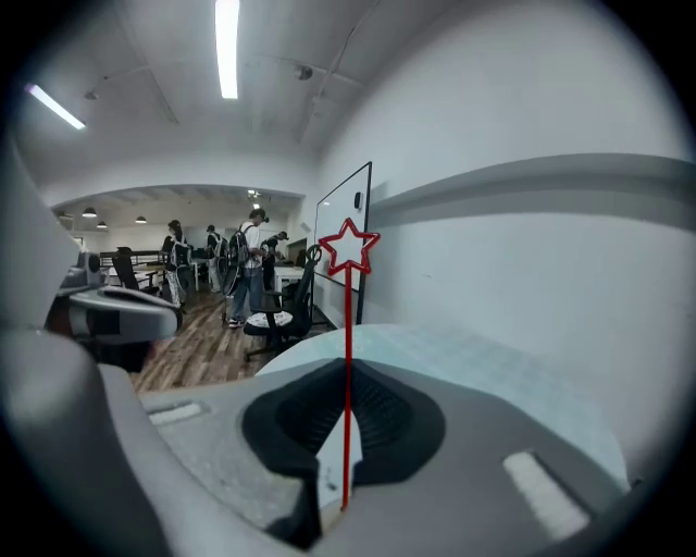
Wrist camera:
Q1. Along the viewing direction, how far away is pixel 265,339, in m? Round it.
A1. about 1.88 m

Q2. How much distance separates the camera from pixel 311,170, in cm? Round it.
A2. about 286 cm

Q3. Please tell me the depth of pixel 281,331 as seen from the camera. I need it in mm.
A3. about 1316 mm

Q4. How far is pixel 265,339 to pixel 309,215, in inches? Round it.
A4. about 88 in

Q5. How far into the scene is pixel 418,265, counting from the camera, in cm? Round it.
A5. about 105 cm

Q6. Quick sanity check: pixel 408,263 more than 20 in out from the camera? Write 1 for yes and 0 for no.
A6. 1

